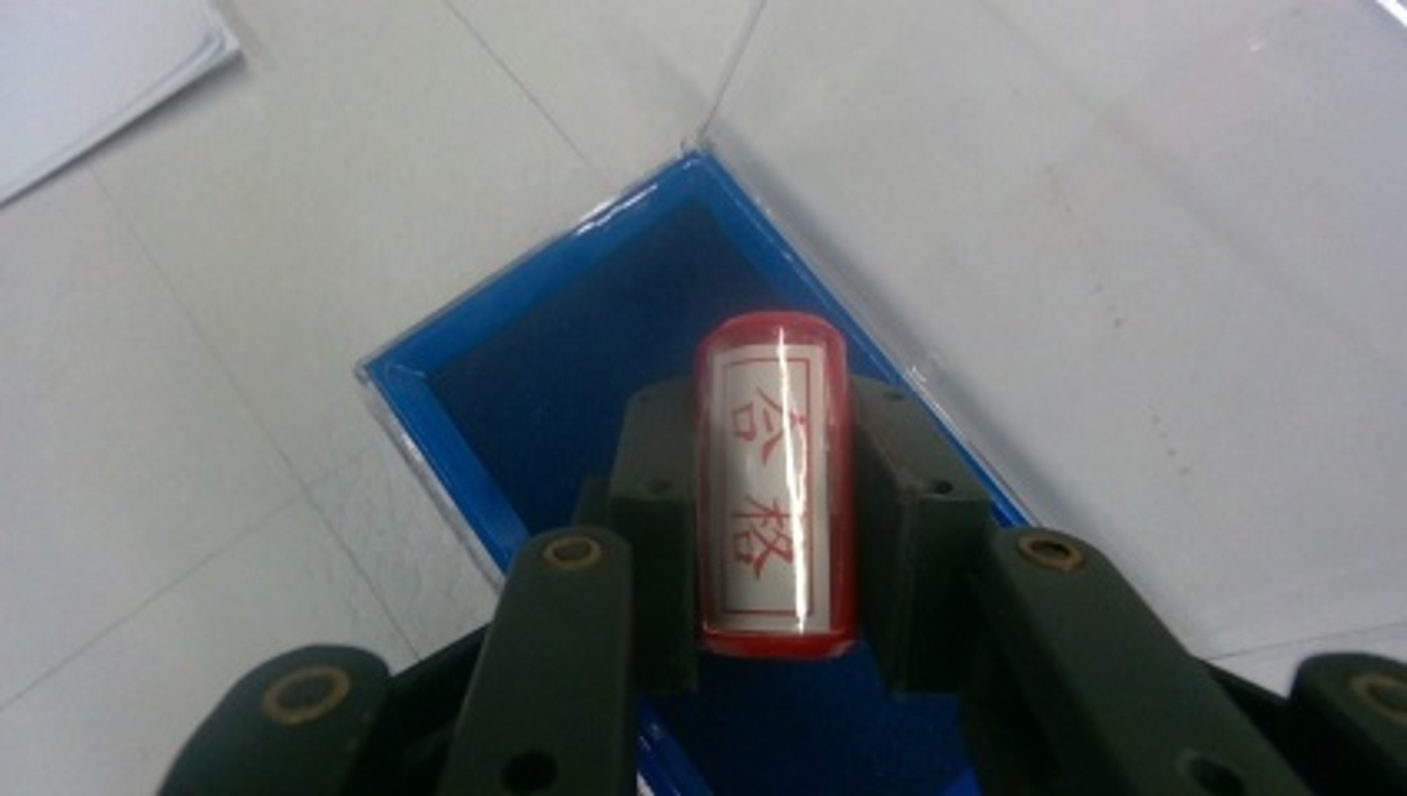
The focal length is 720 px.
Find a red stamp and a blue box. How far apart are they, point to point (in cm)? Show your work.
Red stamp: at (771, 482), depth ≈ 8.8 cm
Blue box: at (549, 356), depth ≈ 14.1 cm
Difference across the image ≈ 4.3 cm
Depth difference = 14.1 - 8.8 = 5.3 cm
Total distance = sqrt(difference across the image^2 + depth difference^2) = sqrt(4.3^2 + 5.3^2) = 6.8 cm
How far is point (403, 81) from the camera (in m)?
0.17
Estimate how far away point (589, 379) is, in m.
0.14
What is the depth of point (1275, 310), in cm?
16.5
